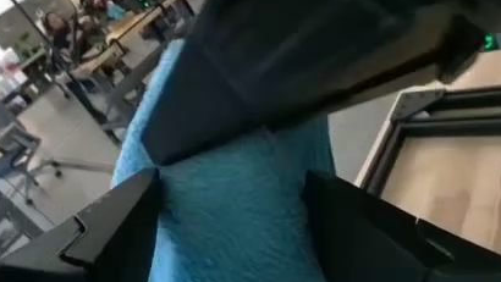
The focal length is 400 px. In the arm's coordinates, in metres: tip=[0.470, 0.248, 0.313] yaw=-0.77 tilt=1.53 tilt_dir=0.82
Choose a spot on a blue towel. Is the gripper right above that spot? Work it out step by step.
Blue towel: at (236, 226)
Where the gripper would land: (239, 188)
Gap right in the picture: about -0.002 m
Gap up in the picture: about -0.017 m
Picture right, in the arm's axes = (cos(yaw), sin(yaw)) = (cos(-0.77), sin(-0.77)) = (0.718, -0.696)
Picture up, in the arm's axes = (-sin(yaw), cos(yaw)) = (0.696, 0.718)
Move = gap right * picture right + gap up * picture up = -0.002 * (0.718, -0.696) + (-0.017) * (0.696, 0.718) = (-0.013, -0.011) m
Goal = tip + move = (0.470, 0.248) + (-0.013, -0.011) = (0.457, 0.237) m
Distance to move = sqrt((-0.013)^2 + (-0.011)^2) = 0.017 m
Lined up (within 0.02 m)? 0.017 < 0.02, so yes
